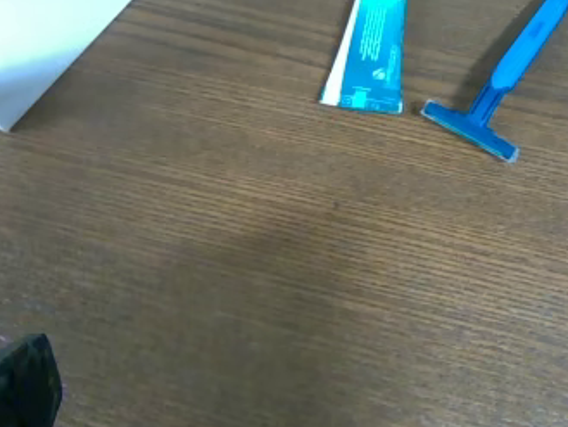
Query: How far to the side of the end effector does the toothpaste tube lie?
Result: 1.5 cm right.
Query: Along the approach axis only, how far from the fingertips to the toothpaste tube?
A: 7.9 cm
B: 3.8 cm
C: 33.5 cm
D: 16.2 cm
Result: D
